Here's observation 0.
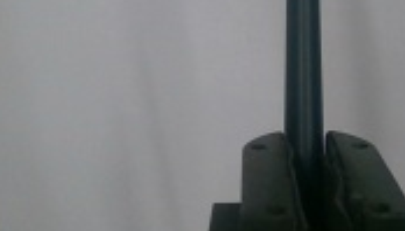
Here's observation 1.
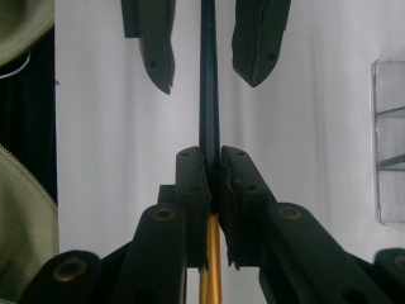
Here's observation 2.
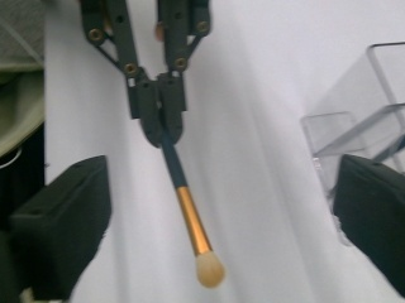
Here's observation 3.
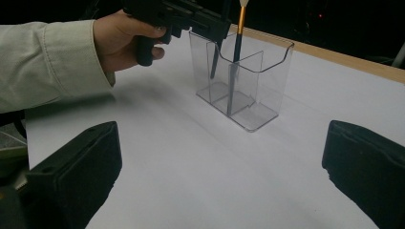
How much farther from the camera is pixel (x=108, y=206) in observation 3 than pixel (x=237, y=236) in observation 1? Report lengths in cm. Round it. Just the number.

13

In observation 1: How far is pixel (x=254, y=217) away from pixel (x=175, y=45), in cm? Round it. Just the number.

17

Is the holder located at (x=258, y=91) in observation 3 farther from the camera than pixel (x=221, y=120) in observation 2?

No.

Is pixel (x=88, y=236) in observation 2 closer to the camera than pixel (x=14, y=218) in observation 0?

Yes.

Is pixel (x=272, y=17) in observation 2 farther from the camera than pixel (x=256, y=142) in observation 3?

Yes.

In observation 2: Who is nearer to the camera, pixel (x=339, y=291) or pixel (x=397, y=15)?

pixel (x=339, y=291)

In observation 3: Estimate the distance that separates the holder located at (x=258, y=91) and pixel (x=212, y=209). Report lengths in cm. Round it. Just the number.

13

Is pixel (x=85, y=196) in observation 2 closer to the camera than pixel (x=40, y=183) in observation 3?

No.

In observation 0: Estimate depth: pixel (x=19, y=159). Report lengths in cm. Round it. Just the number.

21

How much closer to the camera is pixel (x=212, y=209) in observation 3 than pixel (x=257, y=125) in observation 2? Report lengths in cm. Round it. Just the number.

8

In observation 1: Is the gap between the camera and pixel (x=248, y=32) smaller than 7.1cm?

No.

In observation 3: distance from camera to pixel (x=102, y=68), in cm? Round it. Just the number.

31

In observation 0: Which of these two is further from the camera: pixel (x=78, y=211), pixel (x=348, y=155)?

pixel (x=78, y=211)

